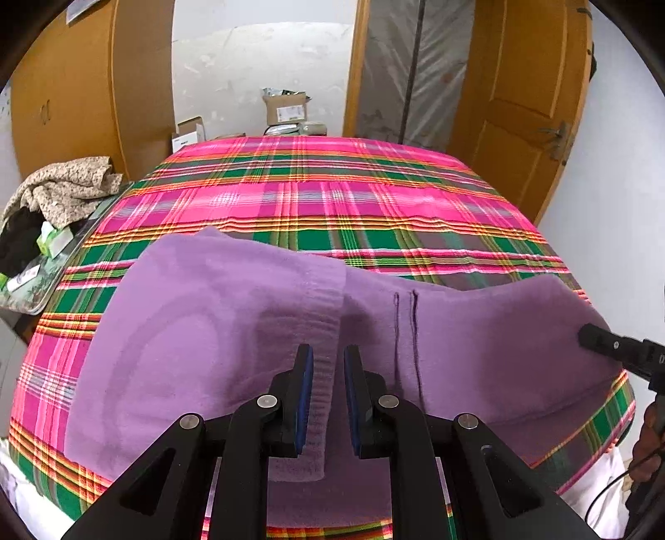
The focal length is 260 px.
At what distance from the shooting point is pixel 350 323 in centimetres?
16.7

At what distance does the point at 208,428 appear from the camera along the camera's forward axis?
2.66 inches

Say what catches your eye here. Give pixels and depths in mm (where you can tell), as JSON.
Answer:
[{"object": "plaid bedcover", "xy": [315, 200], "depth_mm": 332}, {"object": "purple fleece garment", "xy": [215, 332], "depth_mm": 150}, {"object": "wooden door", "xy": [519, 104]}]

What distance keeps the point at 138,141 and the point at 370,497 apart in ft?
4.239

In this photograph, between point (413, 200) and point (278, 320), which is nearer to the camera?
point (278, 320)

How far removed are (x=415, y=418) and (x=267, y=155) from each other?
0.516 m

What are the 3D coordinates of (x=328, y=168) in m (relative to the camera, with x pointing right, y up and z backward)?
(-0.004, 0.208, -0.422)

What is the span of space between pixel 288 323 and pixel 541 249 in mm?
434

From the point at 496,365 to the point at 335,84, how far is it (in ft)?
4.689

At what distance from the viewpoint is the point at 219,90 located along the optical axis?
3.180 ft

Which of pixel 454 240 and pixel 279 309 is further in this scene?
pixel 454 240

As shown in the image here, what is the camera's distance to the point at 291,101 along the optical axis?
100.3cm

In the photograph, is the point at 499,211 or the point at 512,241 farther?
the point at 499,211

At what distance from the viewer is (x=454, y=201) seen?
389 millimetres

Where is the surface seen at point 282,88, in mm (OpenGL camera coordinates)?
(-256, 1024, -1029)

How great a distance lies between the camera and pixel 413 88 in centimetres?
127.4

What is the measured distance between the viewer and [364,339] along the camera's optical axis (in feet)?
0.535

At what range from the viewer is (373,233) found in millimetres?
289
